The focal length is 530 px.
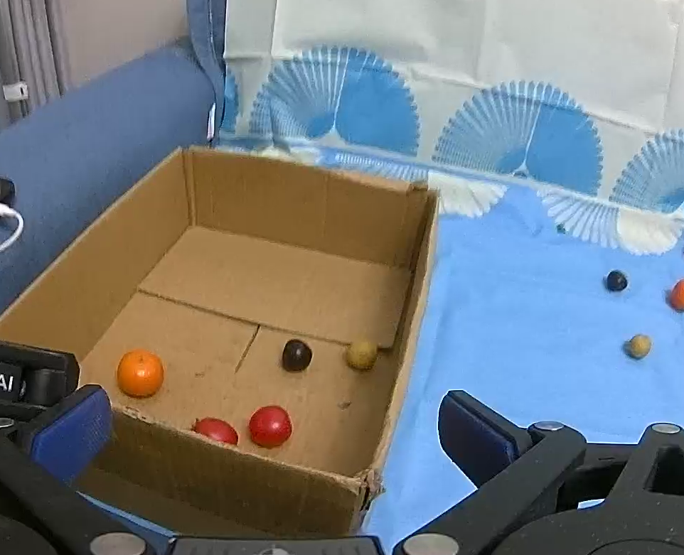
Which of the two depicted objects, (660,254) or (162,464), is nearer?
(162,464)

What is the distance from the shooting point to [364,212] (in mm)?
544

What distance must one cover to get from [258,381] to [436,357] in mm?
178

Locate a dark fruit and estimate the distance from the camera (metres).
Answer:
[296, 356], 0.441 metres

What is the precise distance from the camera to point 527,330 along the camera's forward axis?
0.544 m

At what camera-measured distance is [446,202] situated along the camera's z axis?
2.402 feet

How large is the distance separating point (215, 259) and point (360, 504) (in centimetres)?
35.5

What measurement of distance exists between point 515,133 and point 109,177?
0.571 metres

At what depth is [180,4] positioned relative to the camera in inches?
36.45

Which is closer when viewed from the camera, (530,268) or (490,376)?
(490,376)

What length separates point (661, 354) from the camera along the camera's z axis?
517 mm

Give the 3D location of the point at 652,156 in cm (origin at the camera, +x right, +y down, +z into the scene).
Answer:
(49.5, -18.4, 72.3)

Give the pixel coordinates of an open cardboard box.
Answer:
(415, 291)

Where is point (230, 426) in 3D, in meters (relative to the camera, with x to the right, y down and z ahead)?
(-0.080, 0.109, 0.373)

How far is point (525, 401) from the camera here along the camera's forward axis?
466 millimetres

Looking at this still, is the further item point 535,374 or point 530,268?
point 530,268

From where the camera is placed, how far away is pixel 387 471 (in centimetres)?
40.5

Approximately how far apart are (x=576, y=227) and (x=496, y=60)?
0.266m

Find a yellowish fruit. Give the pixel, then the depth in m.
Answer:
(361,354), 0.447 m

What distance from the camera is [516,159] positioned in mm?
770
